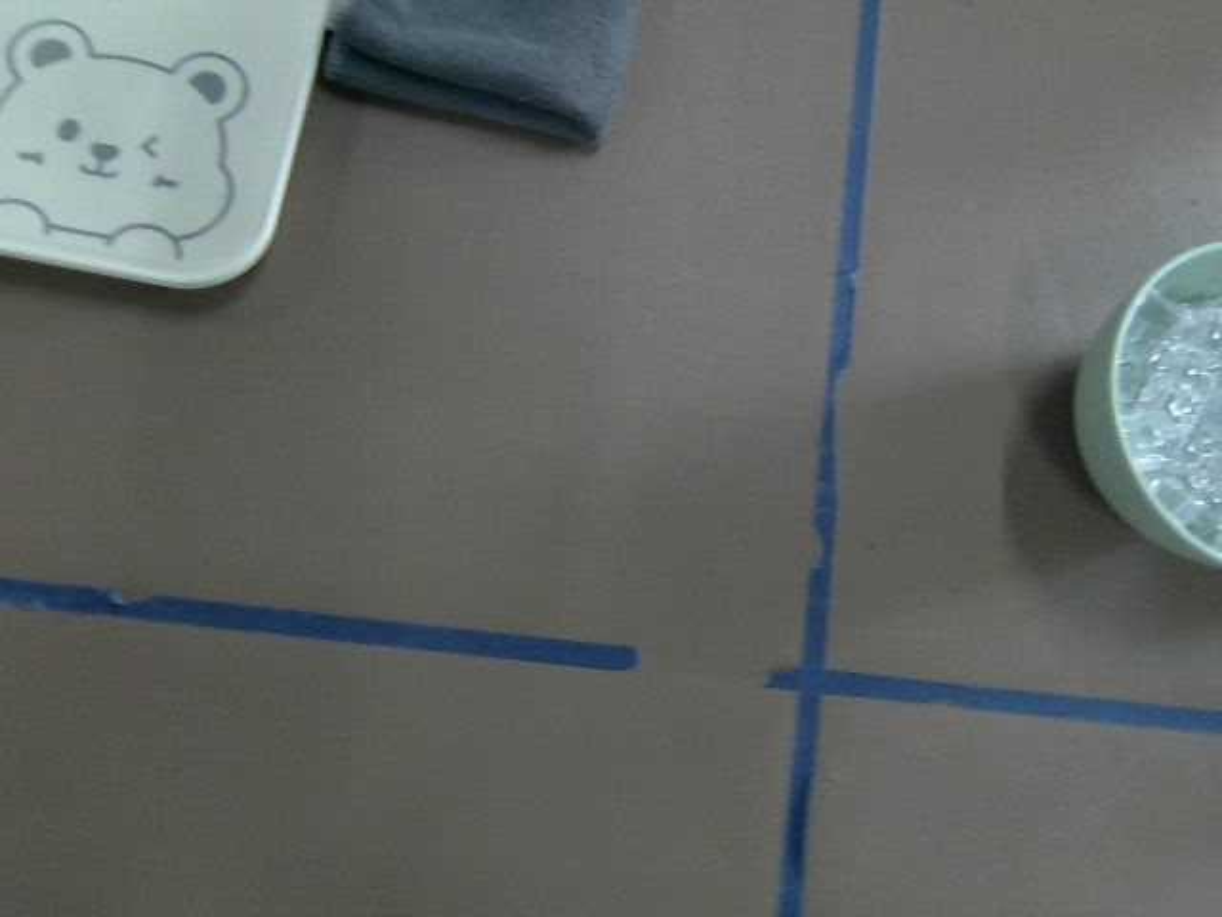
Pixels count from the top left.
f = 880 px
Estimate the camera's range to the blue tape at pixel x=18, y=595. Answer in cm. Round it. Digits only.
32
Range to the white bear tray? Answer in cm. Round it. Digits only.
35
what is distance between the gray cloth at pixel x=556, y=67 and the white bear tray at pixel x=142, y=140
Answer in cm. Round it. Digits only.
17
